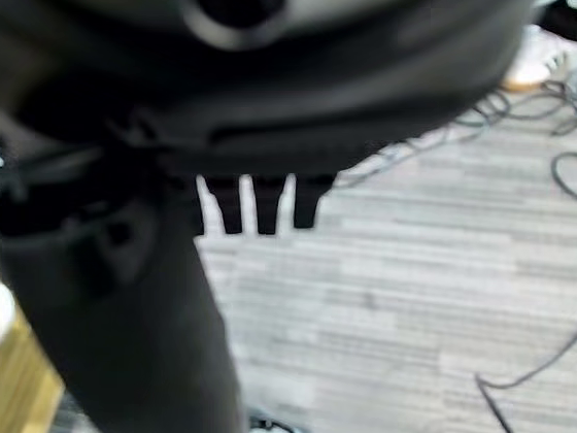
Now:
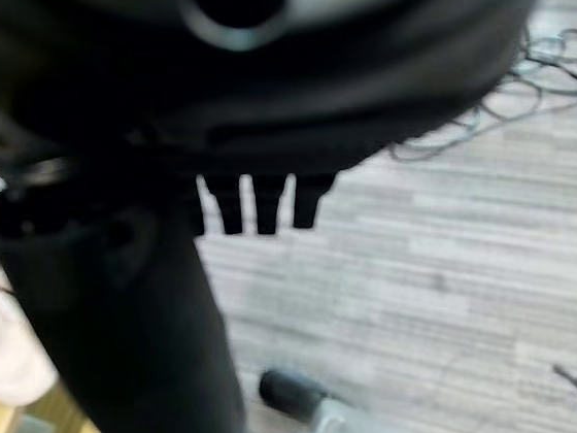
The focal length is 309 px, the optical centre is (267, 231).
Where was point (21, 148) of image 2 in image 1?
on the gripper
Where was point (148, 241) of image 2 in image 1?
on the gripper
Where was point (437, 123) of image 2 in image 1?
on the gripper
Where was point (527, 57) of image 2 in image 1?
hidden
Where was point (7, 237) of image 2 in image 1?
on the gripper
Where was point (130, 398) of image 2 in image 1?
on the gripper
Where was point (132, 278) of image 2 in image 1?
on the gripper
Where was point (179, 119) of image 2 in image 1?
on the gripper
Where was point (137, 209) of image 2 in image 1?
on the gripper
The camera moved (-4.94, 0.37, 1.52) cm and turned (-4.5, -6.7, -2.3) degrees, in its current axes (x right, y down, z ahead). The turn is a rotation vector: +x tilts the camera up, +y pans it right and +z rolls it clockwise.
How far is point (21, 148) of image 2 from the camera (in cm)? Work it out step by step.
Match in image 1: it moves with the camera, so can't triangulate
Estimated depth: about 6.1 cm
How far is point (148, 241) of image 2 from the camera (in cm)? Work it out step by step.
Match in image 1: it moves with the camera, so can't triangulate
Estimated depth: about 6.3 cm
